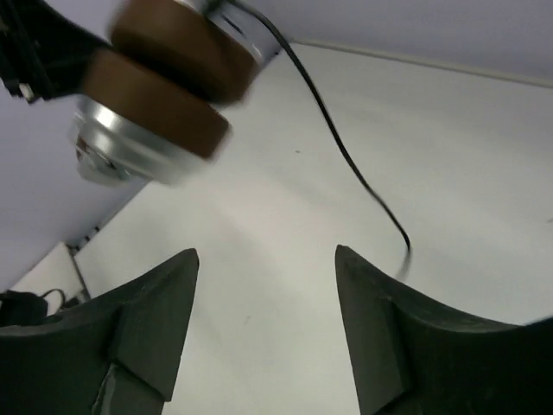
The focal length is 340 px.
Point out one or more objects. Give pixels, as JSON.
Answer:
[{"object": "thin black cord", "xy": [347, 159]}]

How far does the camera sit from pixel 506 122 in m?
0.46

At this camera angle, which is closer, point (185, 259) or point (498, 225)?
point (185, 259)

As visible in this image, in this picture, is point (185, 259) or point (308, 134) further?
point (308, 134)

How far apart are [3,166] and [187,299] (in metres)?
0.70

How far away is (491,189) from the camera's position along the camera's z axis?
1.364 ft

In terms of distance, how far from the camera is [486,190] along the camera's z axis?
418mm

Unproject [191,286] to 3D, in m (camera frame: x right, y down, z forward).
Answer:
(-0.036, 0.032, 0.143)

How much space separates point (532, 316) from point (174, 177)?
357 mm

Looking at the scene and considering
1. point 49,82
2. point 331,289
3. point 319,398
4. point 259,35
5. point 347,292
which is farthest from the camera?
point 259,35

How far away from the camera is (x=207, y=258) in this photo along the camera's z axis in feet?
1.82

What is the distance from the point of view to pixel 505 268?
1.188 feet

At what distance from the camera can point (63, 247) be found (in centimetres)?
74.2

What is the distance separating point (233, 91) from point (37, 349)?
16.2 cm

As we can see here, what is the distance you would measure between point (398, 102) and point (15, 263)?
834mm

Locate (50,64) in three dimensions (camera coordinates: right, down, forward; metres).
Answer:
(-0.173, -0.111, 0.257)

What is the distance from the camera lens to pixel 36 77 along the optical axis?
0.25 metres

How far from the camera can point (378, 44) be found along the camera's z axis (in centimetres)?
65.9
